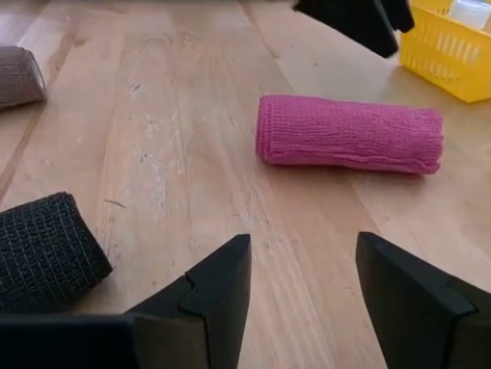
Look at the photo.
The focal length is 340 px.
### In a left-right flipped copy of this image, is the black roll to the right or left of the gripper?
right

### In the picture, is moving to the black roll from the centre a move towards or away from the left edge?
towards

